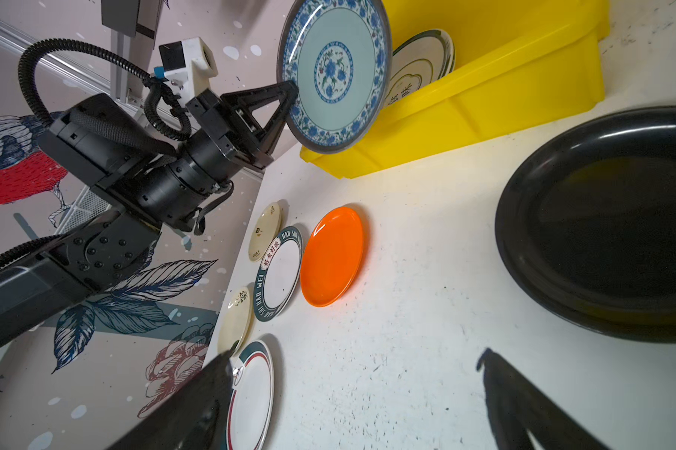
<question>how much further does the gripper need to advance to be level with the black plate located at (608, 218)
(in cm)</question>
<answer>10.6</answer>
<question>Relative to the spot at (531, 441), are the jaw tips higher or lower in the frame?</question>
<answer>higher</answer>
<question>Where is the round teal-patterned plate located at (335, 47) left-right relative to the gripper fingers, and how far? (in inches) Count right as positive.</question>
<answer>-1.0</answer>
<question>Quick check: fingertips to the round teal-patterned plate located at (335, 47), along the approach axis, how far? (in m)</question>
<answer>0.258</answer>
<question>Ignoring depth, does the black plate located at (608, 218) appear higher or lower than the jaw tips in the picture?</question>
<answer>higher</answer>
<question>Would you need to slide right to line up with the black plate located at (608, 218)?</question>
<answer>yes</answer>
